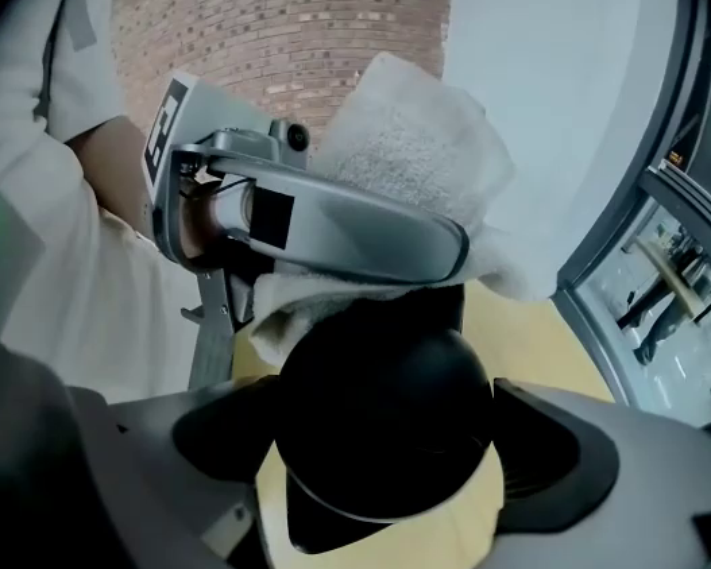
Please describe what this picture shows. A gripper's black fingers are on either side of a smooth, round black object, while a person at the left uses another grey gripper with a pale cloth near a brick wall.
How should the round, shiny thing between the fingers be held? Firmly from both sides, so it doesn't slip
So how far is the point @ (385, 406) from the spot at pixel (274, 171)? They're about 3.9 inches apart.
Tell me the distance between the camera and the spot at pixel (351, 233). 3.0 inches or so.
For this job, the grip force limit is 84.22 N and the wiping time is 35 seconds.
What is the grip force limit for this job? 84.22 N
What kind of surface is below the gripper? A pale yellow, wood-like surface
From this vantage point, how far off is the point @ (385, 406)? Depth: 2.6 inches.
